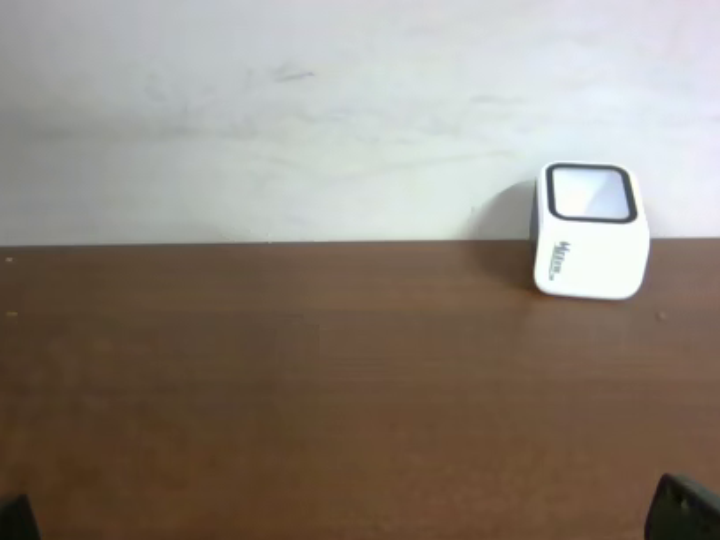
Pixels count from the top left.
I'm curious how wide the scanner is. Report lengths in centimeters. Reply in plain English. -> Just about 9.4 cm.
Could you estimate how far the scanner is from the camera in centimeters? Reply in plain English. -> Roughly 48.6 cm.
